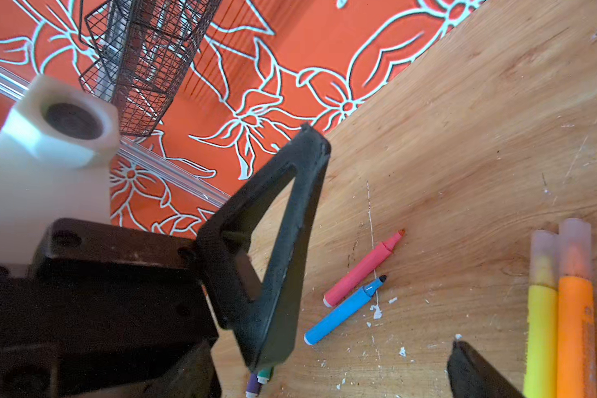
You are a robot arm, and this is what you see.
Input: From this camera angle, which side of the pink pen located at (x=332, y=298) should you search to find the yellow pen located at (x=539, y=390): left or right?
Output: right
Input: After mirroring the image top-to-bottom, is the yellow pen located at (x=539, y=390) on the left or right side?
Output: right
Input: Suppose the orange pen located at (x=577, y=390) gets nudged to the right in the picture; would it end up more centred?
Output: no
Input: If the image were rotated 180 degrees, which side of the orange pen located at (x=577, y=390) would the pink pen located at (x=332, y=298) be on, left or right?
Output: right
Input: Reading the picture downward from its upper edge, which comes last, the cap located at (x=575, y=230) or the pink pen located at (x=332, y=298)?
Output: the pink pen
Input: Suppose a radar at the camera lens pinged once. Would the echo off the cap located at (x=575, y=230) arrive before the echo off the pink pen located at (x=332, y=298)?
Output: yes
